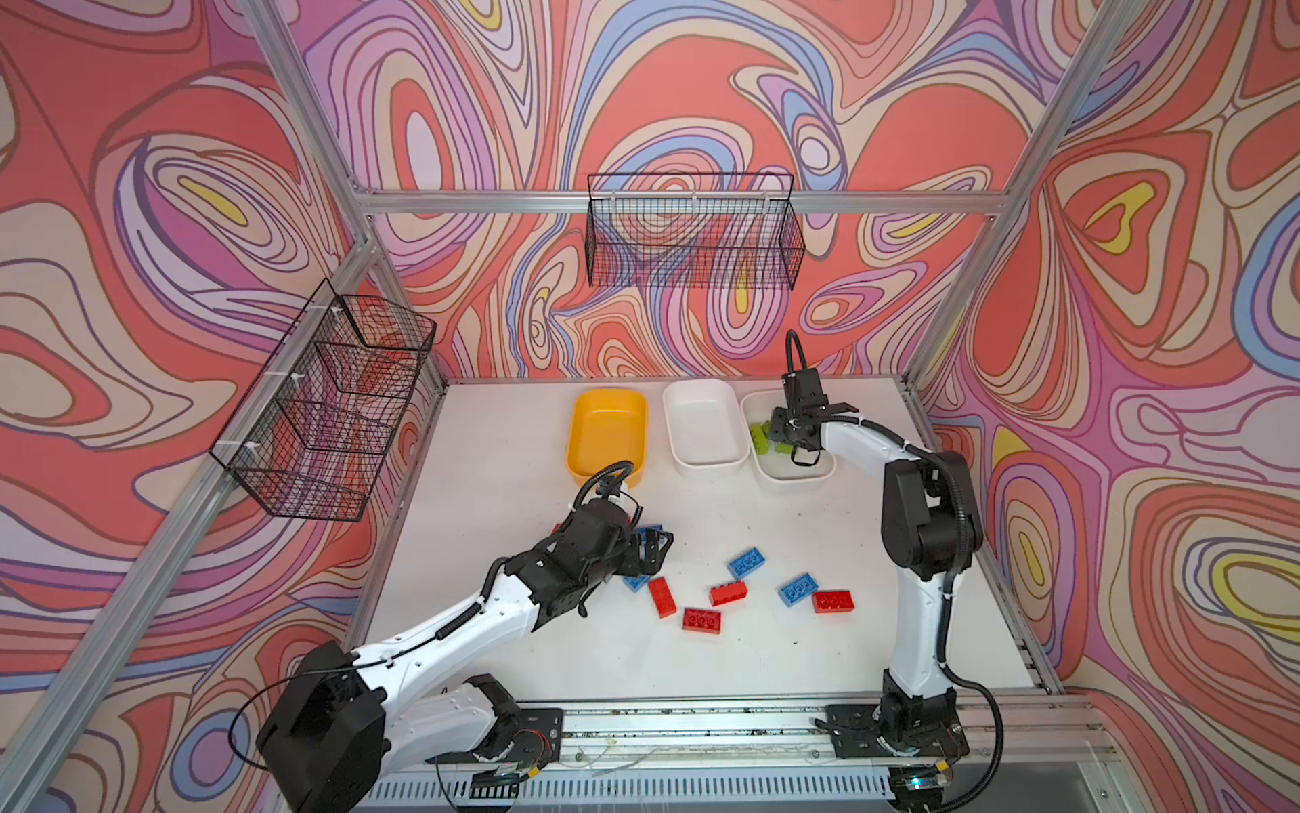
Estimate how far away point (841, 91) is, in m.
0.831
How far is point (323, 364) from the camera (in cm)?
79.6
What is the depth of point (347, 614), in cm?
90.4
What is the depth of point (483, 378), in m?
1.291
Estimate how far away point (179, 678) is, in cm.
57.8
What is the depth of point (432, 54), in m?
0.777
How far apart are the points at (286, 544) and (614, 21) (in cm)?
94.4
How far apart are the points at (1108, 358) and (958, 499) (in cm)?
40.0
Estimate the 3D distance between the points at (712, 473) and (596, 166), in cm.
64.2
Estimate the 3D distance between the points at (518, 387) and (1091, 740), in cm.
126.5
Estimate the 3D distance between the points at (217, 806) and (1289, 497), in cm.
129.2
